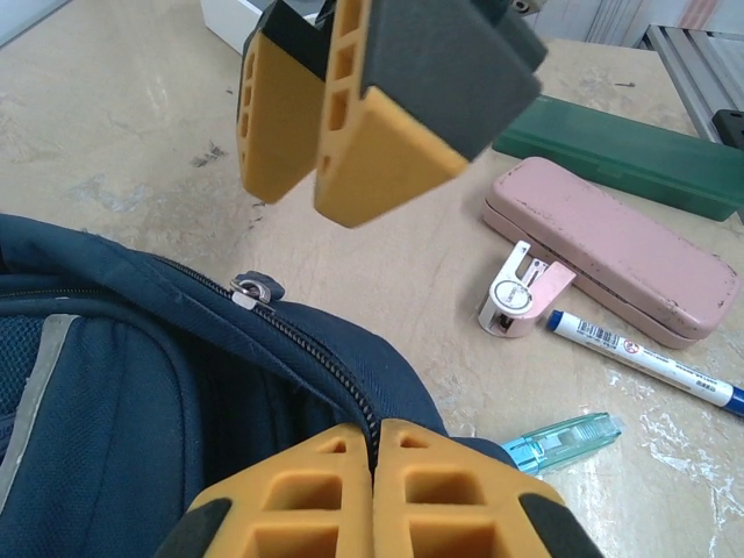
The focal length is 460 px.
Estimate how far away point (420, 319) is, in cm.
28.4
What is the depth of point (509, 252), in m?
0.323
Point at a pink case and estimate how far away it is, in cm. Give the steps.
Position in the image: (605, 250)
Edges: (491, 186), (721, 319)
Span in pixels = √((721 − 491)² + (319 − 186)²) = 266 px
True span ≈ 16.1 cm
Depth = focal length × true span ÷ span in pixels = 460 × 16.1 ÷ 266 = 27.8 cm
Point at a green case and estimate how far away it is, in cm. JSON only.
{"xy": [629, 150], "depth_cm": 37.1}
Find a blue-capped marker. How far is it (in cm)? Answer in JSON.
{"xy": [644, 360], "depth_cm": 25.9}
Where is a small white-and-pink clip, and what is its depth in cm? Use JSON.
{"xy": [516, 295], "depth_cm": 26.6}
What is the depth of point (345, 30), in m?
0.116
